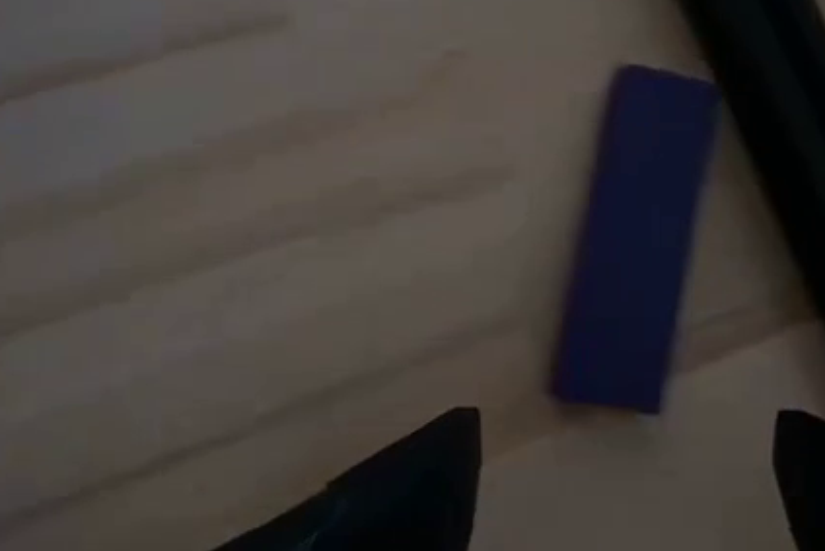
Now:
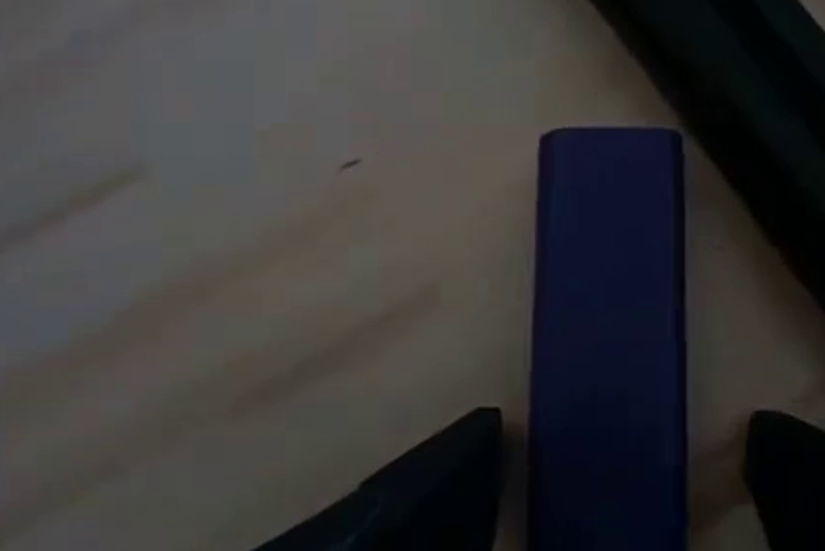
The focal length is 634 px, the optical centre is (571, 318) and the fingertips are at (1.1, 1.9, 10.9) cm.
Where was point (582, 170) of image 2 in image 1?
[642, 107]
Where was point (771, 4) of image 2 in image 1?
[802, 8]
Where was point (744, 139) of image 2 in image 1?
[762, 104]
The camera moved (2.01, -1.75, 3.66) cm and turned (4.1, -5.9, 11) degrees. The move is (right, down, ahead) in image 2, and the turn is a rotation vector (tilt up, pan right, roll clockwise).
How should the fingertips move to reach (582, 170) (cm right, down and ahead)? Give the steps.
In image 1: (642, 107)
Lens distortion: small
Corrected for the turn = (642, 107) rotated by (-4.1, 5.9, -11) degrees = (669, 138)
Shift in x = 669 - 582 = 87 px
Pixels from centre = 669 - 571 = 98 px
Depth = (focal length × move right - pixels from centre × move ahead) / shift = (634 × 2.01 - 98 × 3.66) / 87 = (1274.34 - 358.68) / 87 = 915.66 / 87 = 10.5 cm
Right of the camera = (x - centre x) × depth / focal length = (582 - 571) × 10.5 / 634 = 0.2 cm
Down from the camera = (y - centre y) × depth / focal length = (170 - 318) × 10.5 / 634 = -2.5 cm
From the fingertips = (right, down, depth) - fingertips = (0.2, -2.5, 10.5) - (1.1, 1.9, 10.9) = (-0.9, -4.4, -0.4) cm
Between the fingers? no
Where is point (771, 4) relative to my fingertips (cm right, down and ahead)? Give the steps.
In image 1: (802, 8)
Lens distortion: small
Corrected for the turn = (802, 8) rotated by (-4.1, 5.9, -11) degrees = (808, 7)
Shift in x = 808 - 771 = 37 px
Pixels from centre = 808 - 571 = 237 px
Depth = (focal length × move right - pixels from centre × move ahead) / shift = (634 × 2.01 - 237 × 3.66) / 37 = (1274.34 - 867.42) / 37 = 406.92 / 37 = 11.0 cm
Right of the camera = (x - centre x) × depth / focal length = (771 - 571) × 11.0 / 634 = 3.5 cm
Down from the camera = (y - centre y) × depth / focal length = (4 - 318) × 11.0 / 634 = -5.4 cm
From the fingertips = (right, down, depth) - fingertips = (3.5, -5.4, 11.0) - (1.1, 1.9, 10.9) = (2.4, -7.3, 0.1) cm
Between the fingers? no
